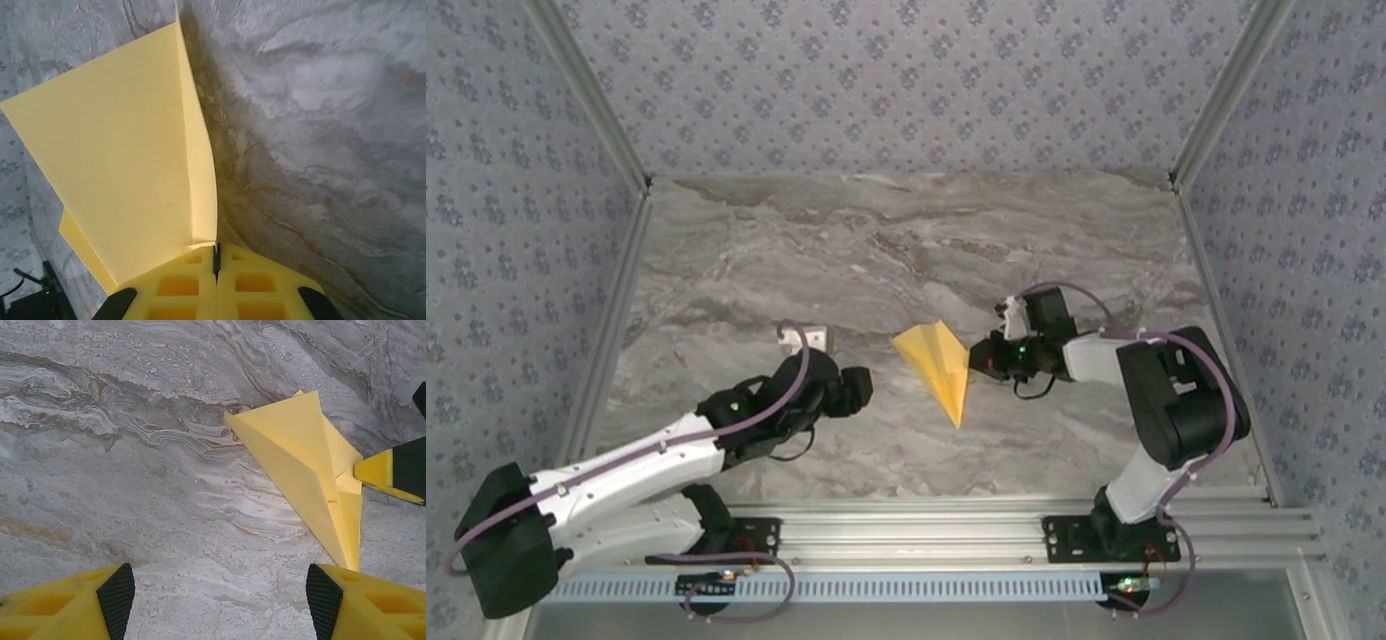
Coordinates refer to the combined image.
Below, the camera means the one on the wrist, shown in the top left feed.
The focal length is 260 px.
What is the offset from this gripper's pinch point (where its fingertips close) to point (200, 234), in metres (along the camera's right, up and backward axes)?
(-0.007, 0.003, -0.021)

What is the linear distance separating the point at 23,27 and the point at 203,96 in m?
0.436

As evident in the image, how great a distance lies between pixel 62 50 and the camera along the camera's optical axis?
0.837 feet

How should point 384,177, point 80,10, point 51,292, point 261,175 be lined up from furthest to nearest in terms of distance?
point 51,292 > point 80,10 > point 261,175 > point 384,177

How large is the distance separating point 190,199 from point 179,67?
0.058m

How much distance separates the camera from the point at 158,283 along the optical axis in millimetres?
67

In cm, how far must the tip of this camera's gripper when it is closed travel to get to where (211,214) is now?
1.9

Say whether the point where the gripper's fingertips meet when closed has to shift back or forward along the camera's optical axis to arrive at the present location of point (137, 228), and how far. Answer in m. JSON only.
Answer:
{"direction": "forward", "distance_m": 0.025}

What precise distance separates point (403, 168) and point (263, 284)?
4.6 centimetres

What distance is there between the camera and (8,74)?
589mm

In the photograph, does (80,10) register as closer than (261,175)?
No

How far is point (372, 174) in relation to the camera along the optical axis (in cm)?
6.7

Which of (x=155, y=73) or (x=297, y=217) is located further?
(x=155, y=73)

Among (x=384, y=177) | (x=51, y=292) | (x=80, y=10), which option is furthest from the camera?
(x=51, y=292)

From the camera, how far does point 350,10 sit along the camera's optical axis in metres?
0.066

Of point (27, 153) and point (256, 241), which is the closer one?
point (256, 241)

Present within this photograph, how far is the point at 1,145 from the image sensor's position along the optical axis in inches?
23.62

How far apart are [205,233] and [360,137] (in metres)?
0.070

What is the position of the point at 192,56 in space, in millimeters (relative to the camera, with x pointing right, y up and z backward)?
(-10, 45, -114)

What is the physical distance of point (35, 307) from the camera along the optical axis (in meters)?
0.410

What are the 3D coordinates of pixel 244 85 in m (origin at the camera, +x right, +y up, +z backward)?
(0.011, 0.027, -0.095)

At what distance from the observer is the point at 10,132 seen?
608 mm

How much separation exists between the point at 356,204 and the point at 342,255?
1.7 centimetres

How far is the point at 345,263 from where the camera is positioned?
0.075 metres

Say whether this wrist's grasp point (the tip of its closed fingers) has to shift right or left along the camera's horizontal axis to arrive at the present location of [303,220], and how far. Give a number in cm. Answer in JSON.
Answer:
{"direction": "right", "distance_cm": 2.8}

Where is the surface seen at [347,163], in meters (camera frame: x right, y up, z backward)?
(0.037, -0.001, -0.071)

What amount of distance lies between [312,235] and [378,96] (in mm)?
44
